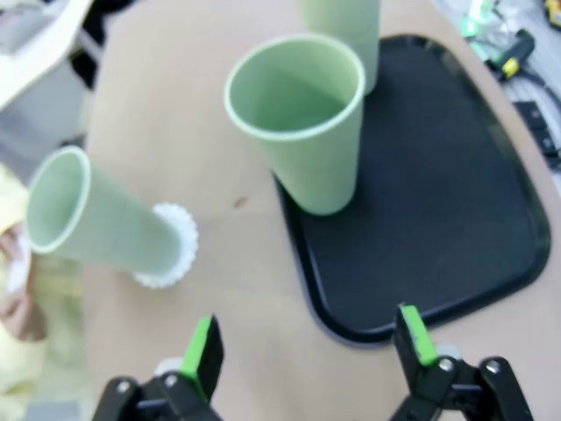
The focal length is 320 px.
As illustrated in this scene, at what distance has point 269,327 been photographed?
0.30 m

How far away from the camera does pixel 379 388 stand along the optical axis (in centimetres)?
26.4

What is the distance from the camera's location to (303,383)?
0.28 m

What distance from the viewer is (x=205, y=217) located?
35.2 cm

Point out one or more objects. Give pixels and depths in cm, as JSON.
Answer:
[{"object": "lacy white coaster", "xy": [188, 242], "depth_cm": 34.7}]

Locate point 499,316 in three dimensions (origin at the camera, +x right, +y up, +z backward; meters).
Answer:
(0.213, -0.089, -0.259)

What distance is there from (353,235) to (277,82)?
163mm

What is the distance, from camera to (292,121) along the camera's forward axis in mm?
274

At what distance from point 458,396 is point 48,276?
54.4 centimetres

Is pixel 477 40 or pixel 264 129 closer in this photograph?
pixel 264 129

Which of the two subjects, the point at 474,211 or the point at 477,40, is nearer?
the point at 474,211

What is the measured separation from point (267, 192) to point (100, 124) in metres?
0.33

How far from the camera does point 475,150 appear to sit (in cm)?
30.7

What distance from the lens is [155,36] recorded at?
49.0 centimetres

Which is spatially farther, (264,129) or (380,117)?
(380,117)

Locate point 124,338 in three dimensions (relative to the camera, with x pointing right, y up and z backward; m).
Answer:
(-0.193, -0.133, -0.330)

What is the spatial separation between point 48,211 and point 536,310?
0.48 m

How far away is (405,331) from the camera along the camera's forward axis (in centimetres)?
11.5
